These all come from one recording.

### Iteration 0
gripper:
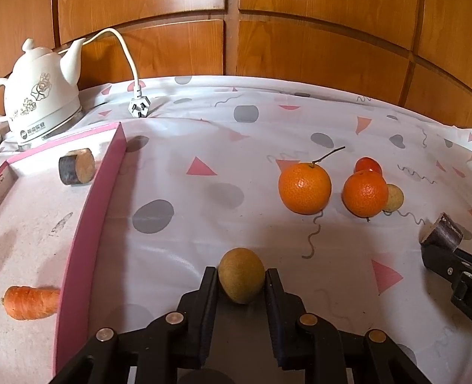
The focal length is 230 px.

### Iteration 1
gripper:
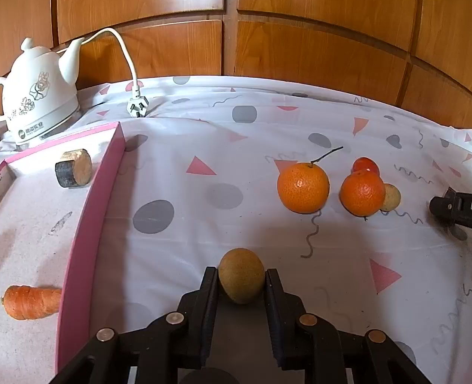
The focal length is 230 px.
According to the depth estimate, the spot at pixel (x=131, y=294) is 10.6 cm from the camera.
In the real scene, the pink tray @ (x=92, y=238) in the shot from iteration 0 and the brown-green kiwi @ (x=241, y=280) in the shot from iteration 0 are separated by 9.2 cm, point to point.
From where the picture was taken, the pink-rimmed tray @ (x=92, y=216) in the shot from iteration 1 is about 12.2 cm away.
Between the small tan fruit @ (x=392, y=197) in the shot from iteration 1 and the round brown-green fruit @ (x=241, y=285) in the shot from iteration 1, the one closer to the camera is the round brown-green fruit.
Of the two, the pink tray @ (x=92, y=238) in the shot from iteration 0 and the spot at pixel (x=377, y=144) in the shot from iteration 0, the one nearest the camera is the pink tray @ (x=92, y=238) in the shot from iteration 0.
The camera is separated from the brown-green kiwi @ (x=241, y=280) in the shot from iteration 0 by 10.1 cm.
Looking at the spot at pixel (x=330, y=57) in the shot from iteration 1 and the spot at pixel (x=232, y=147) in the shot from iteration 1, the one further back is the spot at pixel (x=330, y=57) in the shot from iteration 1.
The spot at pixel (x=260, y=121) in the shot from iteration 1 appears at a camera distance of 27.8 cm.
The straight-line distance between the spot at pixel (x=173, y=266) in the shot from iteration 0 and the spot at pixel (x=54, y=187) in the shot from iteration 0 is 16.0 cm.
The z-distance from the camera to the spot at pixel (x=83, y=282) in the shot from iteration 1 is 9.2 cm.
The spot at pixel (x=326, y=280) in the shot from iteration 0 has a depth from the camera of 12.0 cm.
